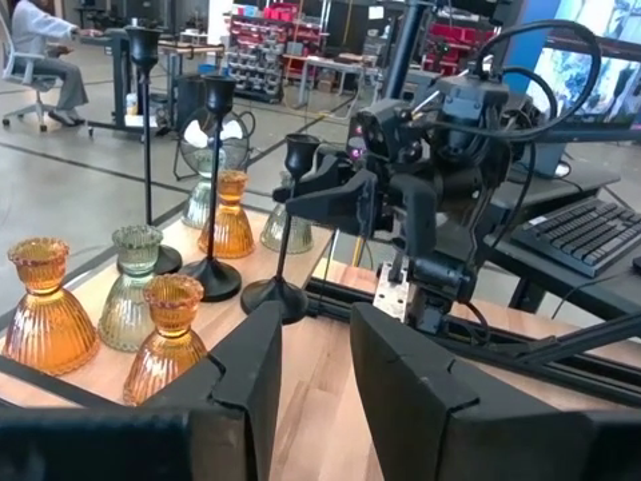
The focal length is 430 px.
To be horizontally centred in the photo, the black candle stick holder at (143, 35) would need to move right.
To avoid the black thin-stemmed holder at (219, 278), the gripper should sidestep right.
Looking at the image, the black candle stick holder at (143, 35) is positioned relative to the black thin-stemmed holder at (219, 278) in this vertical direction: up.
